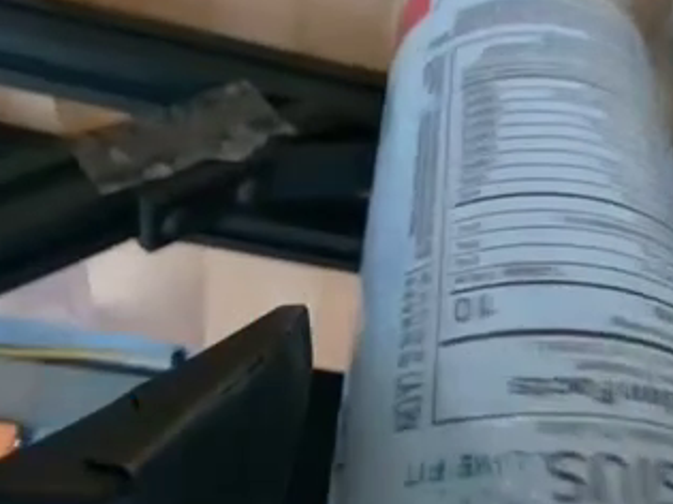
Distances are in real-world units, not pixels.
The distance of the point at (20,3) from the point at (223,154) is about 0.076m.
The point at (20,3) sits 0.205m from the camera.
The point at (50,212) appears at a camera distance of 0.166m.
Of the point at (635,133) and the point at (248,225), the camera is farther from the point at (248,225).
The estimated depth of the point at (223,154) from the camera is 0.184m.
